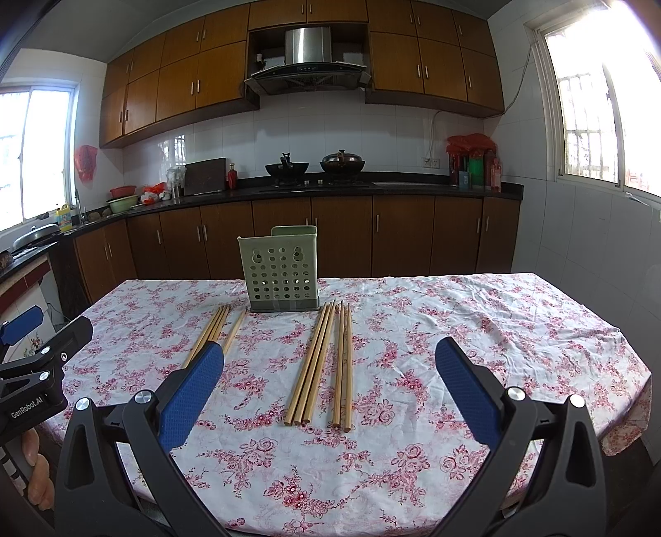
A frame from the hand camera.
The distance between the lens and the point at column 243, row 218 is 148.7 cm.
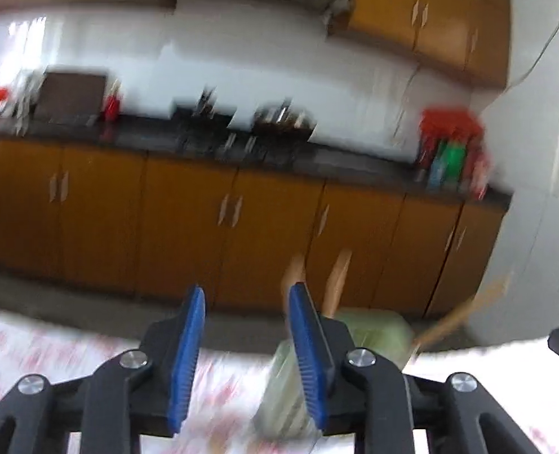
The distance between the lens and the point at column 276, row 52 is 169.8 cm.
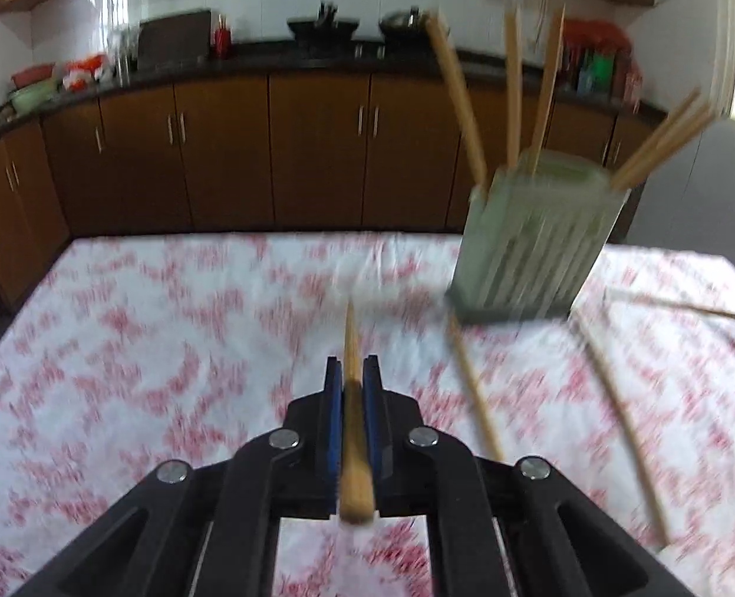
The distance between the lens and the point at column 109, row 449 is 17.8 cm.
